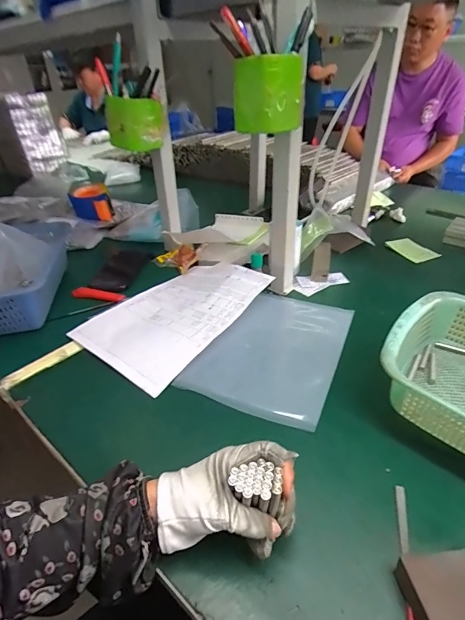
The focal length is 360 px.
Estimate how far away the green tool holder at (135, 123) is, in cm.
63.2
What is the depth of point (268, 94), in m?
0.428
